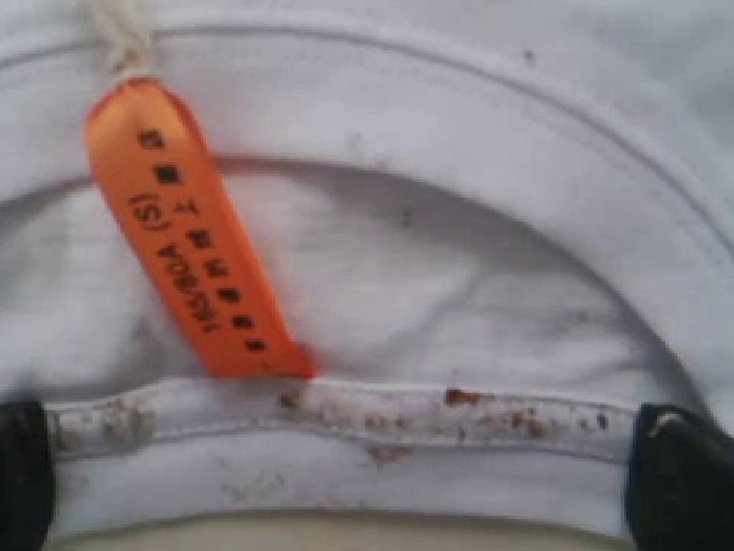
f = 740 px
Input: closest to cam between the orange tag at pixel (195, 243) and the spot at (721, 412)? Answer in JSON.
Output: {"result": "orange tag at pixel (195, 243)"}
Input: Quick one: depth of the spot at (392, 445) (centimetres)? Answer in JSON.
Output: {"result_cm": 11.4}
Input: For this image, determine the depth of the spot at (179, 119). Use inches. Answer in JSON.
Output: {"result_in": 3.4}
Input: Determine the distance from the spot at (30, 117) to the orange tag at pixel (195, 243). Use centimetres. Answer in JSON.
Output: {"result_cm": 3.0}
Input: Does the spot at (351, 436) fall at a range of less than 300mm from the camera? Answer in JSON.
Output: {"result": true}
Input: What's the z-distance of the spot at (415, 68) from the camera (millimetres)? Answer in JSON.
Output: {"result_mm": 100}
